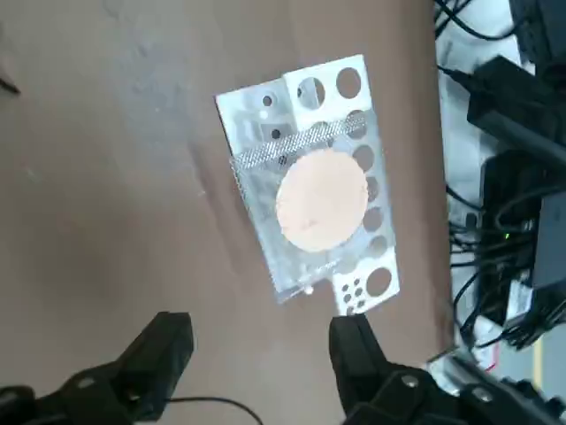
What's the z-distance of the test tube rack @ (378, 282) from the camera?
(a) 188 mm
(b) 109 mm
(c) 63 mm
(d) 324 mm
(d)
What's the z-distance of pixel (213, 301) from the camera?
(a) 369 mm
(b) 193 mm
(a)
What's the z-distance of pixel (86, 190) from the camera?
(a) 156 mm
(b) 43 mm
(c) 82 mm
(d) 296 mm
(d)
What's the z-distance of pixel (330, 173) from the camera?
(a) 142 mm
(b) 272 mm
(b)
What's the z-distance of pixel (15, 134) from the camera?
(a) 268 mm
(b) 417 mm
(a)
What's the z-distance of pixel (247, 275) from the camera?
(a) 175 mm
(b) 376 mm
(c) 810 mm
(b)
